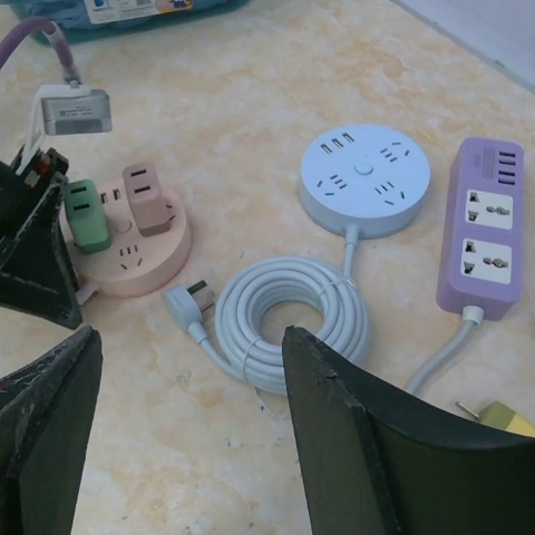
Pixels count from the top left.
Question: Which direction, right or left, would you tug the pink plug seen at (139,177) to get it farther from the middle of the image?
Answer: left

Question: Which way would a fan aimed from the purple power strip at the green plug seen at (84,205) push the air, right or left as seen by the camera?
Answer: left

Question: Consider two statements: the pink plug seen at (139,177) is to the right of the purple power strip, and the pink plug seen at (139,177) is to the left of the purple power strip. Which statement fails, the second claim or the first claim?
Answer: the first claim

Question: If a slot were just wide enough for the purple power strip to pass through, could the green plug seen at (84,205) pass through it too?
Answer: yes

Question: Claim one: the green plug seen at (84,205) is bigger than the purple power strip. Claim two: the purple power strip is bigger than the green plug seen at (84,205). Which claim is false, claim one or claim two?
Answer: claim one

